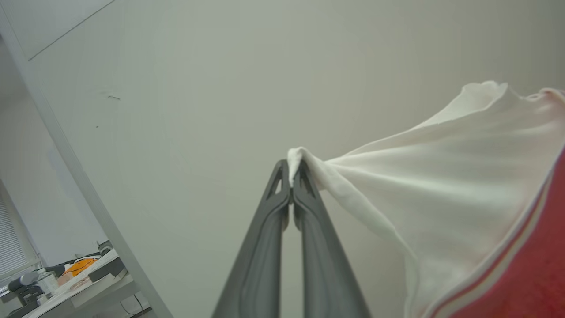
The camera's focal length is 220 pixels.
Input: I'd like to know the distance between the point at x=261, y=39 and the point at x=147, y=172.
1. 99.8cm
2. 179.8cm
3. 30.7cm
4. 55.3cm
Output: 3
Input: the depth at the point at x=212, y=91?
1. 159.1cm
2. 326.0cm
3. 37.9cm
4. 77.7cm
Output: 3
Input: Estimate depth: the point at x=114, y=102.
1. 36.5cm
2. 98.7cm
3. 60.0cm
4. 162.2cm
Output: 1
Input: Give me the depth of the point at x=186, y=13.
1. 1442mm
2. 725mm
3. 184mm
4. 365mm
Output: 4
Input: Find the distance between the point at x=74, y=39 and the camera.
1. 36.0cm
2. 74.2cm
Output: 1
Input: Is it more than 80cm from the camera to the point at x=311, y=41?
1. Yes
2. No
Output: 2
